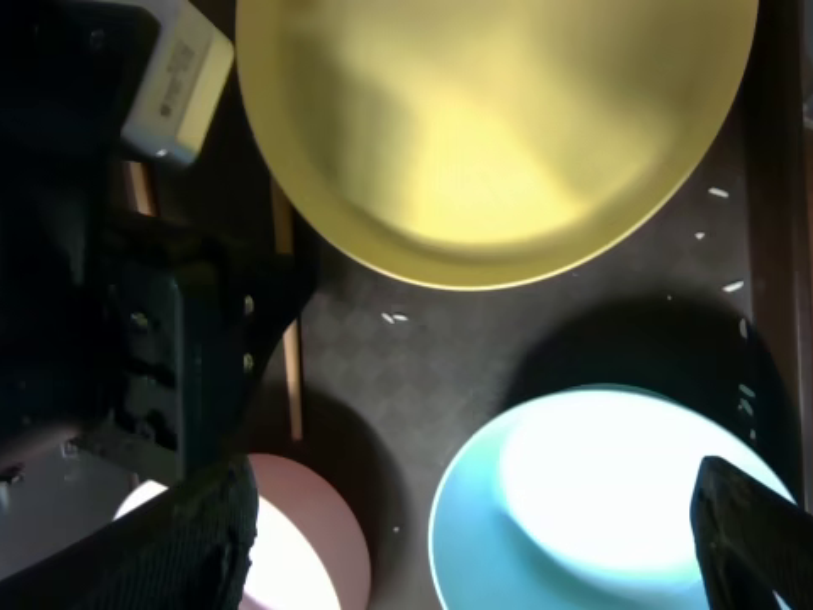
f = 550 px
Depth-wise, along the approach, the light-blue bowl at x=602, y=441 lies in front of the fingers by 0.10 meters.
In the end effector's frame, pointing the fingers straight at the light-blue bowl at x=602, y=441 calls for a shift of 0.05 meters right and 0.07 meters down.
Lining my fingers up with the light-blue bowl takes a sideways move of 0.05 meters right.
